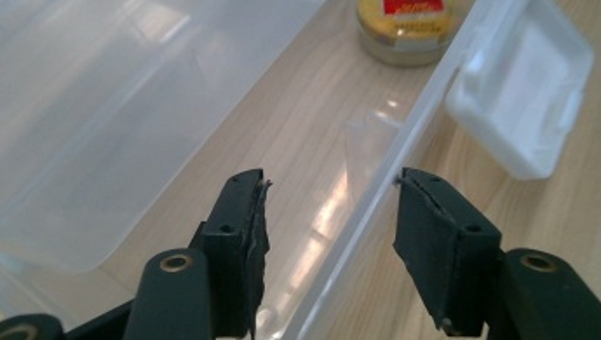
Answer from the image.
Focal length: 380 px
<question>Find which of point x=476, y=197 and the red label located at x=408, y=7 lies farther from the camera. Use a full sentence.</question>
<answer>Of point x=476, y=197 and the red label located at x=408, y=7, the more remote from the camera is the red label located at x=408, y=7.</answer>
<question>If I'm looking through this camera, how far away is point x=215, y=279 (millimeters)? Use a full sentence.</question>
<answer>The depth of point x=215, y=279 is 74 mm.</answer>
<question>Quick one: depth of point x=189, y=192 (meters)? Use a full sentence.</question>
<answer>Point x=189, y=192 appears at a camera distance of 0.226 m.</answer>
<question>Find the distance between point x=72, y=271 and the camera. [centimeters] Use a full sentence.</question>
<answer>The depth of point x=72, y=271 is 21.2 cm.</answer>
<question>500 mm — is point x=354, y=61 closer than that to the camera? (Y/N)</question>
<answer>Y</answer>
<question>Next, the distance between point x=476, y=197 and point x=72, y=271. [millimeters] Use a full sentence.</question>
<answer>The distance from point x=476, y=197 to point x=72, y=271 is 229 mm.</answer>
